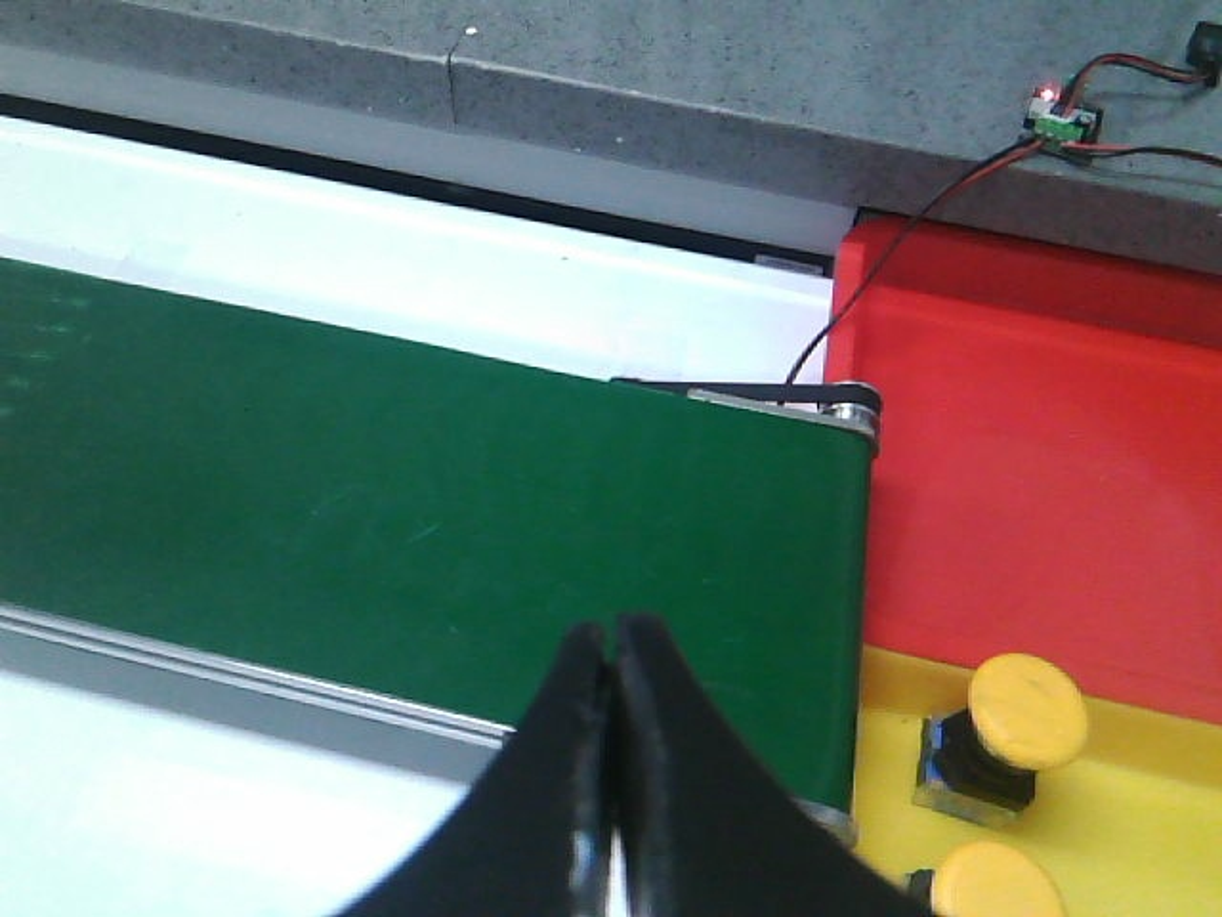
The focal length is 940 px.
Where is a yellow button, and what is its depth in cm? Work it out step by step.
Position in the image: (1028, 711)
Opposite edges: (975, 724), (1082, 697)
Size in pixels = sqrt((1082 - 975)^2 + (724 - 697)^2) = 110 px
Actual size ≈ 3.8 cm
Distance from the camera = focal length * actual size / size in pixels = 940 * 3.8 / 110 = 32.5 cm
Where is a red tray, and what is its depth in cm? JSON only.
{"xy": [1045, 516], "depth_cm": 44.1}
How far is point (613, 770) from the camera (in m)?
0.092
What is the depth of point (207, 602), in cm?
32.1
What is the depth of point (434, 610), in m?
0.324
